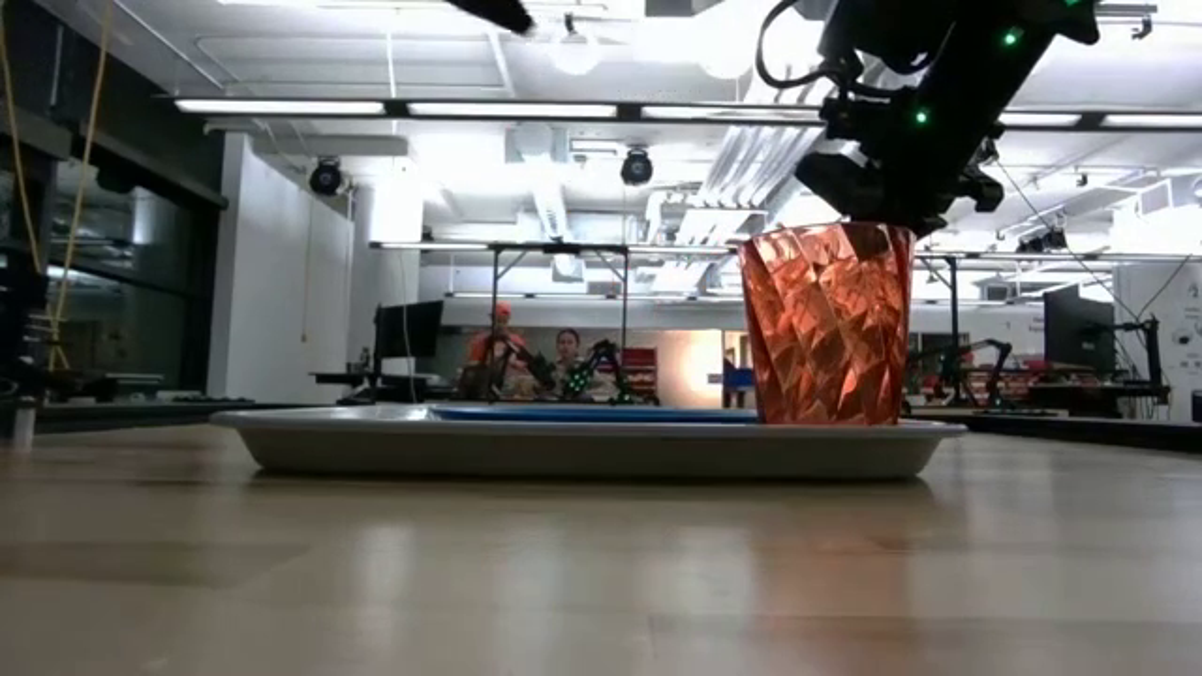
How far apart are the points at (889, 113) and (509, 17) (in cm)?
27.5
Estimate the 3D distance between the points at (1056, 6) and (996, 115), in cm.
6.4
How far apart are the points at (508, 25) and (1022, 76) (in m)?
0.34
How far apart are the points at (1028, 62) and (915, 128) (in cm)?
6.9
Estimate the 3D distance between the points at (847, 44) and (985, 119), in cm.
10.1
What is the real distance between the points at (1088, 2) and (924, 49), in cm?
8.6
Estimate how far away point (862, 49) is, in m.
0.41
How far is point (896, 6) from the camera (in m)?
0.38
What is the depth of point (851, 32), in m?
0.39
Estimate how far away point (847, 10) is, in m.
0.38
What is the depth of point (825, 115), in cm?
46.1
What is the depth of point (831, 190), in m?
0.41
